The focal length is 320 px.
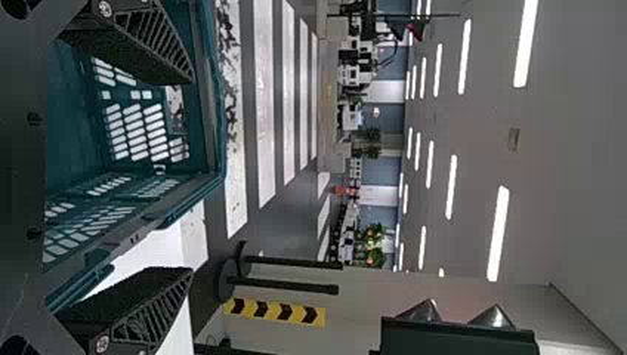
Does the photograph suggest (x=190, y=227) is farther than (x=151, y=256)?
Yes

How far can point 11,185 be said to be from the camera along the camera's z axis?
11.3 cm

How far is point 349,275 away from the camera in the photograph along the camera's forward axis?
2.951 m

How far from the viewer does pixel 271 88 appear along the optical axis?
11.115ft

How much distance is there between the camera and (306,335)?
2.398 metres

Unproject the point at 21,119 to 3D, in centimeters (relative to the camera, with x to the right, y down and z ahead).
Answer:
(-10.5, -2.1, 11.5)

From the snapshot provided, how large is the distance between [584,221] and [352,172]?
444.75 inches

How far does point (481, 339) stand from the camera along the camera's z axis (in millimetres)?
1507

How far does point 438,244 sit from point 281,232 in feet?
13.831

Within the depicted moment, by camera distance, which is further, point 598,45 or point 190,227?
point 598,45

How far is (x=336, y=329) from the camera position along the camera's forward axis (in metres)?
2.346

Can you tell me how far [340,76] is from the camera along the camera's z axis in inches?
338.68

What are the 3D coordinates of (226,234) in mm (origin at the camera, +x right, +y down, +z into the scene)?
(-678, 458, 2510)

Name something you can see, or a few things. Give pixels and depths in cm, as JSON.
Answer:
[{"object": "grey ceiling", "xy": [479, 126], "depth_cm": 477.4}]

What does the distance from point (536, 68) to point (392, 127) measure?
9959 mm

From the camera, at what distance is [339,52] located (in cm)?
824.0

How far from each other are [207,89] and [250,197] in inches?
105.67

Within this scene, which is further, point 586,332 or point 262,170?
point 262,170
